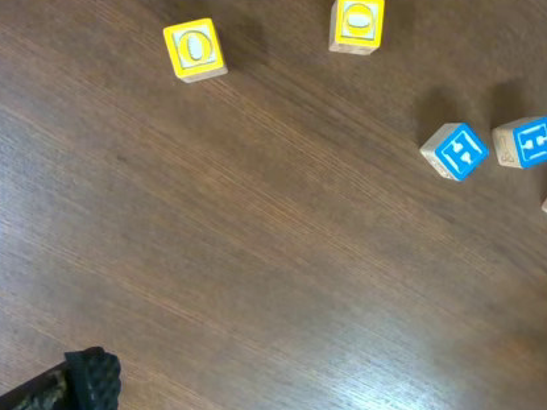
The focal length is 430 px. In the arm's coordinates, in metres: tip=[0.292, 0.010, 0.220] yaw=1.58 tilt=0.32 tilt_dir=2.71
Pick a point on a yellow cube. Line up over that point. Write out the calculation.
Yellow cube: pixel (191, 40)
Where the gripper would land: (285, 211)
Error right in the picture ~ -0.057 m
Error up in the picture ~ 0.112 m
Picture right, in the arm's axes = (cos(yaw), sin(yaw)) = (cos(1.58), sin(1.58)) = (-0.009, 1.000)
Picture up, in the arm's axes = (-sin(yaw), cos(yaw)) = (-1.000, -0.009)
Move = error right * picture right + error up * picture up = -0.057 * (-0.009, 1.000) + 0.112 * (-1.000, -0.009) = (-0.111, -0.058) m
Goal = tip + move = (0.292, 0.010) + (-0.111, -0.058) = (0.181, -0.048) m
Length of the move = sqrt((-0.111)**2 + (-0.058)**2) = 0.125 m
Lined up to begin with (within 0.02 m)? 0.125 >= 0.02, so no
